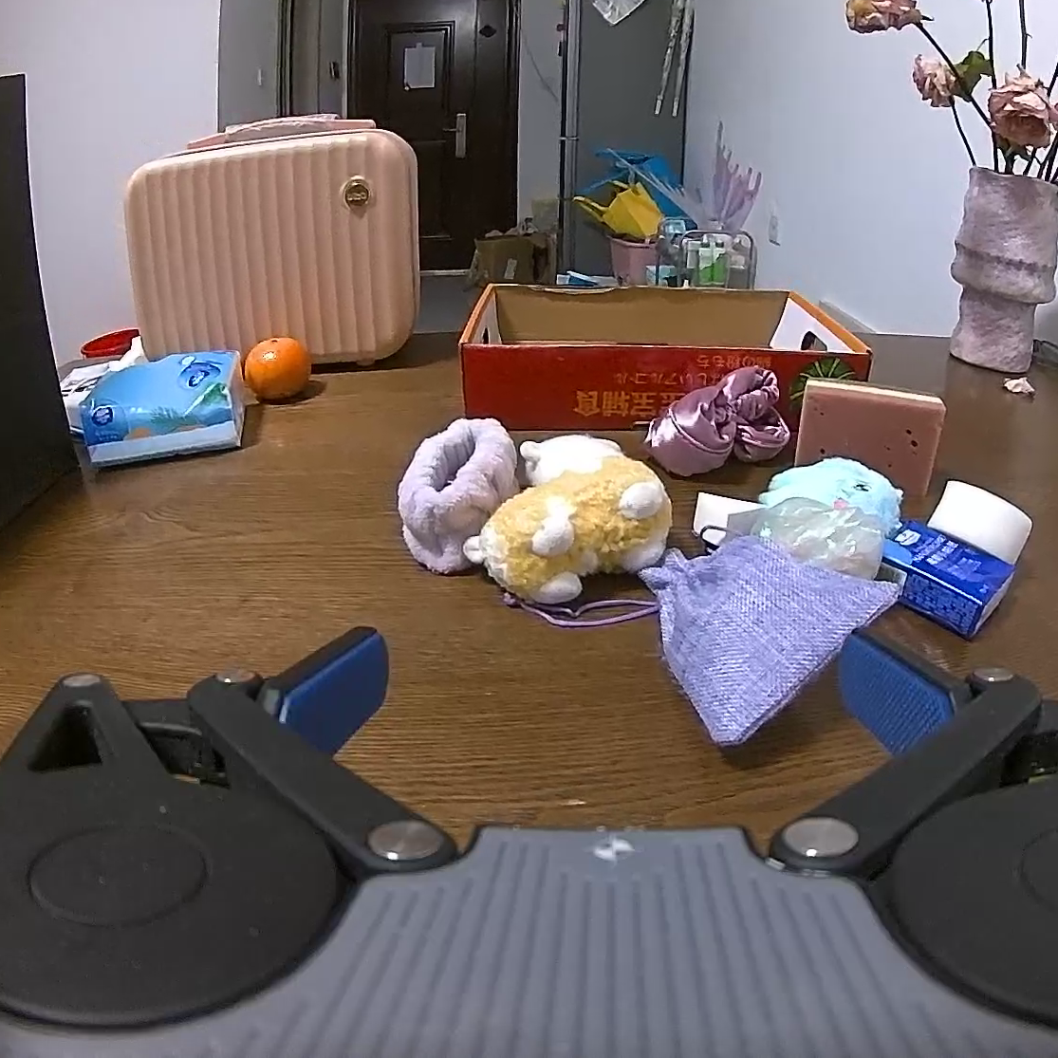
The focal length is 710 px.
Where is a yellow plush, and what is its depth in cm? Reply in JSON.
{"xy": [596, 515], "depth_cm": 36.0}
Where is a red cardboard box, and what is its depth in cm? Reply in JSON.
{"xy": [548, 357], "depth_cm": 53.1}
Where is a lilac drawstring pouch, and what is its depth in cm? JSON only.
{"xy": [753, 619], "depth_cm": 28.4}
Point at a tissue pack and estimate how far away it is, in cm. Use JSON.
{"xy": [179, 404], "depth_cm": 47.7}
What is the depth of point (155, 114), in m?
2.180
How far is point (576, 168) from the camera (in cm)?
303.7
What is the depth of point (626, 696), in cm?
30.4
